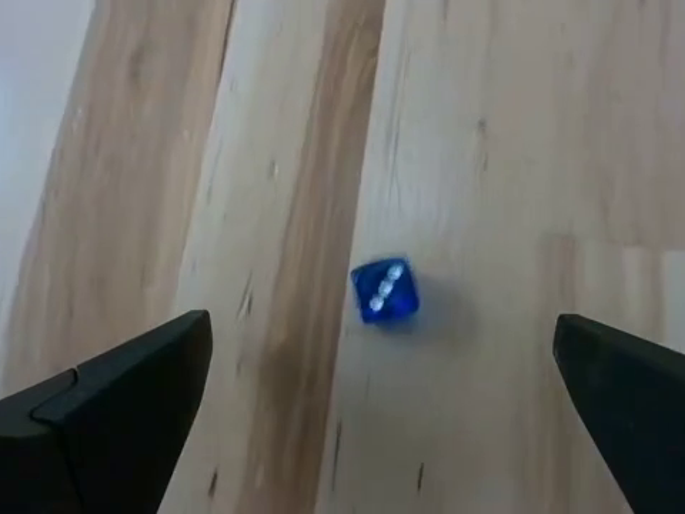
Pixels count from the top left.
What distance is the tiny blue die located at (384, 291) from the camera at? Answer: around 10.9 centimetres
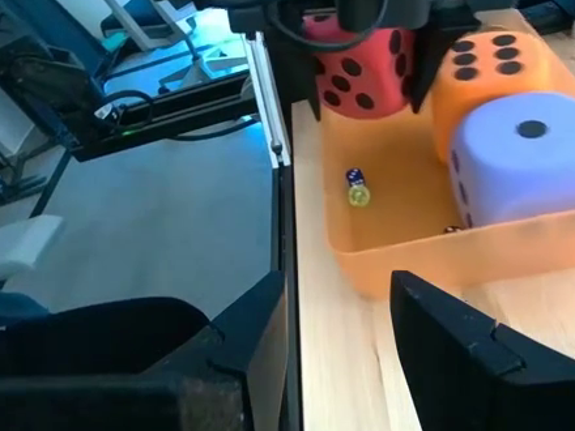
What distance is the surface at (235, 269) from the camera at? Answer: around 145.1 centimetres
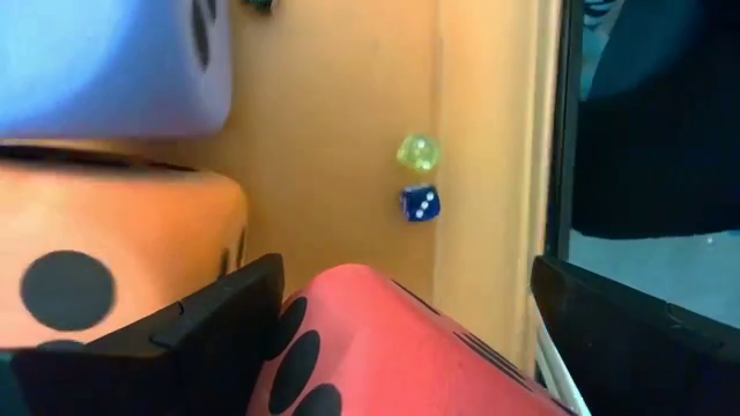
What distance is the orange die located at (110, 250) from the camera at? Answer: around 7.4 centimetres
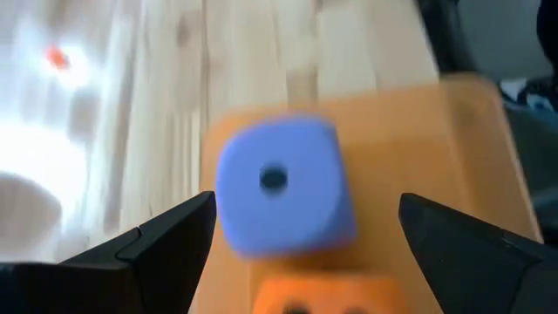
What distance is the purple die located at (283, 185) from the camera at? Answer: around 16.4 centimetres
